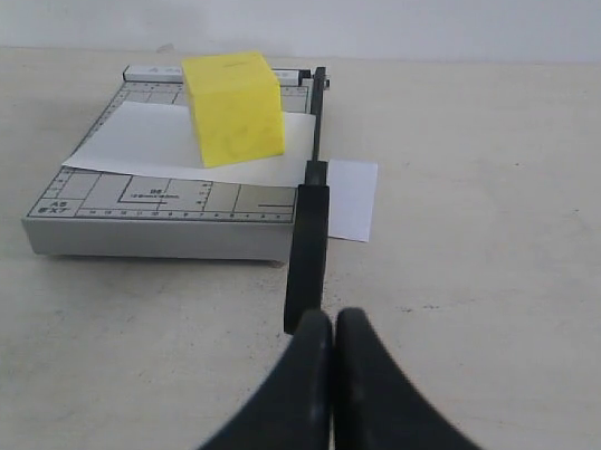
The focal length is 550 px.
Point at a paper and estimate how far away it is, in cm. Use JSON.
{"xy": [139, 141], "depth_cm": 43.3}
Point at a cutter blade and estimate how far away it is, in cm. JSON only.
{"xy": [311, 195], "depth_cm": 32.7}
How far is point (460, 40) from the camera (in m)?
0.640
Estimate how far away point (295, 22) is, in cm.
63.6
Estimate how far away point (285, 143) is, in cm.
43.4
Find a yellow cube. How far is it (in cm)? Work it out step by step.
Pixel: (235, 107)
Opposite edges: (227, 55), (246, 161)
Size in the image = sqrt((246 - 227)**2 + (161 - 55)**2) = 108 px
Real size ~ 8.0 cm
Depth = focal length * real size / size in the image = 550 * 8.0 / 108 = 40.7 cm
